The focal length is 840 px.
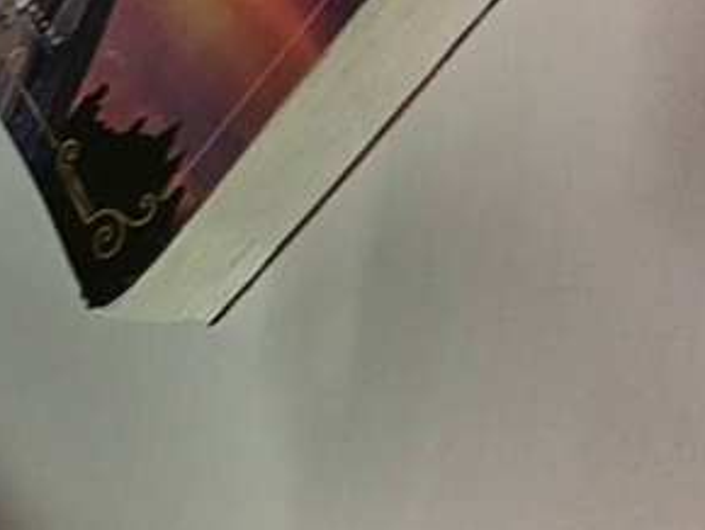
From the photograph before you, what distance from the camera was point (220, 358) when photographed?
7.04 inches

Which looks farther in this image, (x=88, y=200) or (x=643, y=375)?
(x=88, y=200)

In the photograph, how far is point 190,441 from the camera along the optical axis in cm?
18.0

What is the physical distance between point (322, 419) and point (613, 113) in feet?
0.27

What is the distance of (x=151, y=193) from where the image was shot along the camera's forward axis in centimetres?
15.0

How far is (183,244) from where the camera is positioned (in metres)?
0.15

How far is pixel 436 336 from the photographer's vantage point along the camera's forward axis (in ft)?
0.51

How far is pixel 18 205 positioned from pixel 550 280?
14.4cm

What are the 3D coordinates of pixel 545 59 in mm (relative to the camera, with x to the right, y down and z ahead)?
(36, -37, 150)

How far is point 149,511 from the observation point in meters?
0.18

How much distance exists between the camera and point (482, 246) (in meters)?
0.15

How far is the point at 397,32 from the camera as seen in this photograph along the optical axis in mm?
145

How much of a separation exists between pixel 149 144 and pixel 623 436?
0.331 ft

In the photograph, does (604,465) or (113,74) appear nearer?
(604,465)

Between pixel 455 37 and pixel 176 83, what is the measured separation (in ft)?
0.18

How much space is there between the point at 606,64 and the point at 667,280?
40mm

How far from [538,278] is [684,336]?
0.093ft

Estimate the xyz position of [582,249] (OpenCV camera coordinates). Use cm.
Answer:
(4.1, -0.2, 14.5)

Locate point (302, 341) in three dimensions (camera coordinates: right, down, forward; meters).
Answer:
(-0.010, 0.015, 0.169)

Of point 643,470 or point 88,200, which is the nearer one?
point 643,470

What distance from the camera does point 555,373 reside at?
145 mm
